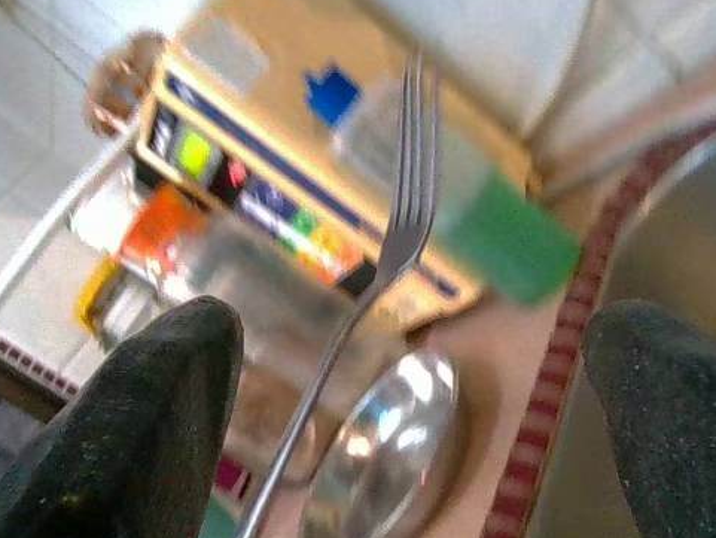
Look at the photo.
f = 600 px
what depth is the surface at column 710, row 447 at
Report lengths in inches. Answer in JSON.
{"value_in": 2.6}
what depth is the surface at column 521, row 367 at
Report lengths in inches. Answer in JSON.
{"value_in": 14.2}
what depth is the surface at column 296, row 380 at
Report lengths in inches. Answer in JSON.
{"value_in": 19.8}
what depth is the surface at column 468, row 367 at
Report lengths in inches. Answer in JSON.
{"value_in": 16.4}
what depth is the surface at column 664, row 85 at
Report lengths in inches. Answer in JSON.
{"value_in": 16.8}
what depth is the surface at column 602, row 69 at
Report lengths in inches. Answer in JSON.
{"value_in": 17.3}
